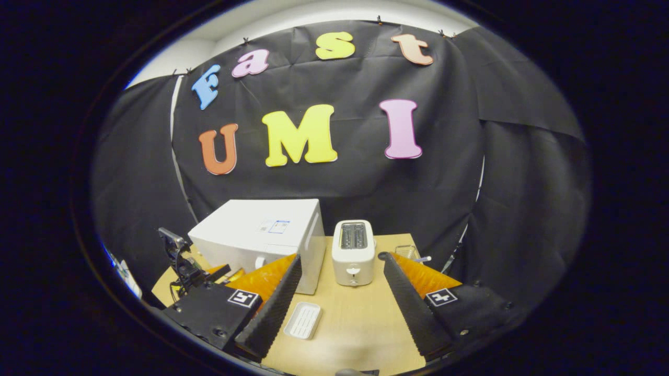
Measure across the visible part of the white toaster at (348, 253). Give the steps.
Physical span ≈ 12.6 cm
Endpoints: (331, 253), (375, 253)
Span in pixels = 375 − 331 = 44 px
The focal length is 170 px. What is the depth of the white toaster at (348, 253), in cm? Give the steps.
Depth = focal length × physical span ÷ span in pixels = 170 × 12.6 ÷ 44 = 48.7 cm
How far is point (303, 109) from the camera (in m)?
0.676
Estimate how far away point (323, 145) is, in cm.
73.2
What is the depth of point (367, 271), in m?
0.451
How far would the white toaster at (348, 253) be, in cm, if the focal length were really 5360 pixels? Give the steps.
Depth = focal length × physical span ÷ span in pixels = 5360 × 12.6 ÷ 44 = 1534.9 cm
